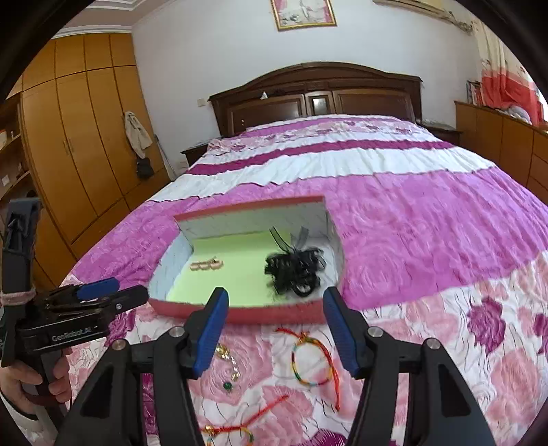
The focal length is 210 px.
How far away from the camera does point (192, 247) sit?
401mm

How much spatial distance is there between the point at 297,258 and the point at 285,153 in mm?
726

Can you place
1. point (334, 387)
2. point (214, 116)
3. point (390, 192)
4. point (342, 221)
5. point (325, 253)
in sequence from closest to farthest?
point (334, 387)
point (325, 253)
point (342, 221)
point (390, 192)
point (214, 116)

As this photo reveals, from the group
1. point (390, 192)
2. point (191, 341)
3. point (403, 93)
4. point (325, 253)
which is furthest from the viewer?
point (403, 93)

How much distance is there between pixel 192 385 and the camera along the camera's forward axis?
0.186 meters

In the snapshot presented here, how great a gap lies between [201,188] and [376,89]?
1.761 m

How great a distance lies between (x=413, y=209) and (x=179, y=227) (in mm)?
452

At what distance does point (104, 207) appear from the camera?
4.895 feet

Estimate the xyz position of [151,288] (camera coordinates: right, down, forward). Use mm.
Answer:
(-192, 78, 280)

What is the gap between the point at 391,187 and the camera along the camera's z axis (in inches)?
17.40

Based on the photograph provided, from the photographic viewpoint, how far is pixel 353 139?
2.922ft

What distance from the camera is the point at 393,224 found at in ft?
1.056

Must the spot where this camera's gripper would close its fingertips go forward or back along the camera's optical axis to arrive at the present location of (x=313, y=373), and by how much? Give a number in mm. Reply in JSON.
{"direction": "forward", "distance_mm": 52}

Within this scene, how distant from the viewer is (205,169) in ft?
3.255

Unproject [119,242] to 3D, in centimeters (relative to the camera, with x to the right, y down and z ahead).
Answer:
(-46.3, 1.1, 50.3)

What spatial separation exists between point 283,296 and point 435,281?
0.698 feet

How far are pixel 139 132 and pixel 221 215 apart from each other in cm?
223.1

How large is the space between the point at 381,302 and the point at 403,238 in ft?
0.419

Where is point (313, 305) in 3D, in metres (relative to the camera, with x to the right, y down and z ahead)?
(0.040, 0.068, 0.205)

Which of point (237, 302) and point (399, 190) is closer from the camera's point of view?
point (237, 302)

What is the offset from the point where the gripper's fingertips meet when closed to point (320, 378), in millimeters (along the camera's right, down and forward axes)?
(45, 105, 45)

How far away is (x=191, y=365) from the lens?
61 millimetres

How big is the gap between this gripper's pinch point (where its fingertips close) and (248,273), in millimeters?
197

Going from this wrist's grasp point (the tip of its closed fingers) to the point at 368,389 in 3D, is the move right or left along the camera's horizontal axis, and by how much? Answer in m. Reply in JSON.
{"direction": "right", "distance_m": 0.028}

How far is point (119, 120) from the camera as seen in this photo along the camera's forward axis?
1466mm

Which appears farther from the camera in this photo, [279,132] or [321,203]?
[279,132]
